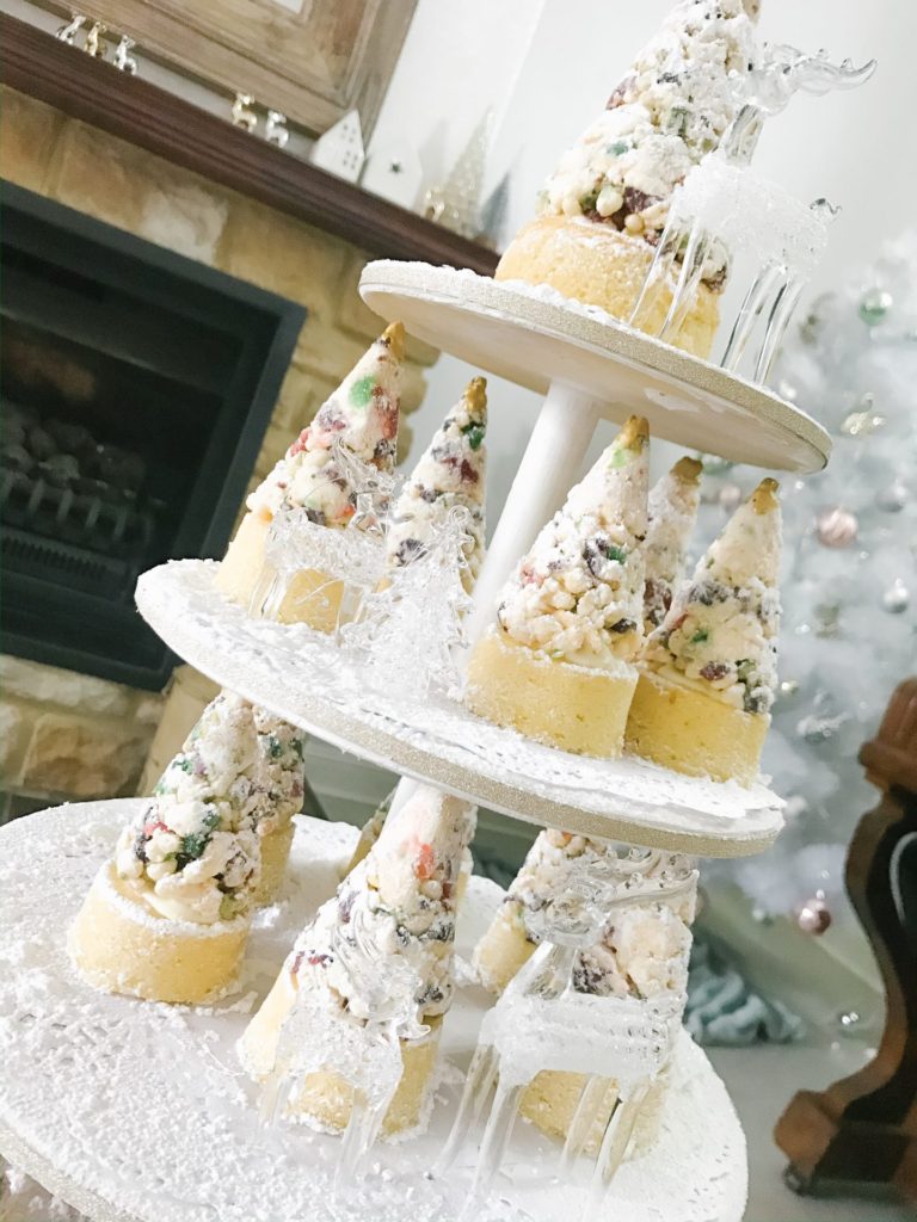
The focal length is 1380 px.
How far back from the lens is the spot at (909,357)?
141 centimetres
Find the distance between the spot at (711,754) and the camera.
75 centimetres
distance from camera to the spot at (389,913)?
72 centimetres
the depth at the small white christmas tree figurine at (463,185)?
144 centimetres
